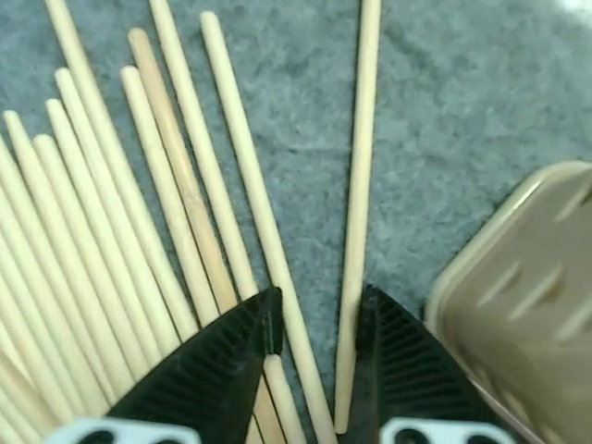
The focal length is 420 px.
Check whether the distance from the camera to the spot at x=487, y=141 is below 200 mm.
Yep.
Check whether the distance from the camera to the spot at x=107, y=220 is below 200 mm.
Yep.
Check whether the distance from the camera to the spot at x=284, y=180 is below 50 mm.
Nope.
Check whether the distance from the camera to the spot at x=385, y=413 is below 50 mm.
Nope.
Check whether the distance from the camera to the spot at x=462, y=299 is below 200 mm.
Yep.
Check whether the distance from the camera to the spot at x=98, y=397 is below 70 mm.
Nope.
